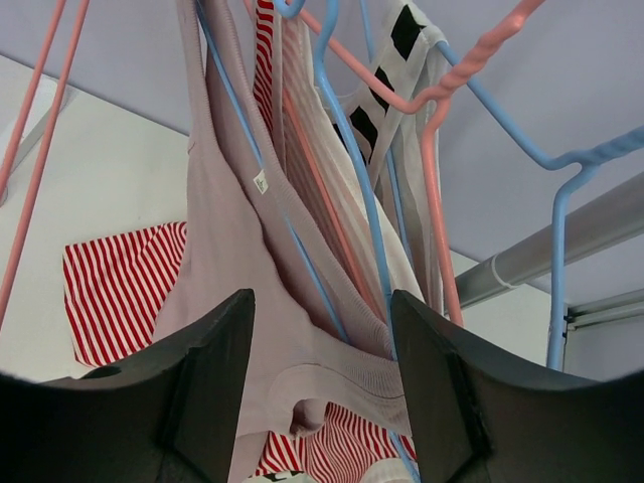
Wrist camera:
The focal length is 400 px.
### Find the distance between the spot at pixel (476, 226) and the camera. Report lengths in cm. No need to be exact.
The spot at pixel (476, 226) sits 56 cm from the camera.

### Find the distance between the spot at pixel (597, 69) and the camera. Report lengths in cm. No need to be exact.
The spot at pixel (597, 69) sits 32 cm from the camera.

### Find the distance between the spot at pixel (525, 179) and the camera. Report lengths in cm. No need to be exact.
The spot at pixel (525, 179) sits 45 cm from the camera.

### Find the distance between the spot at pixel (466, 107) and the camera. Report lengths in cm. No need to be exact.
The spot at pixel (466, 107) sits 39 cm from the camera.

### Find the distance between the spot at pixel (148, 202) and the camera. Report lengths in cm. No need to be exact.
The spot at pixel (148, 202) sits 54 cm from the camera.

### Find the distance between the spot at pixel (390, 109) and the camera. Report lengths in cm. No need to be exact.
The spot at pixel (390, 109) sits 25 cm from the camera.

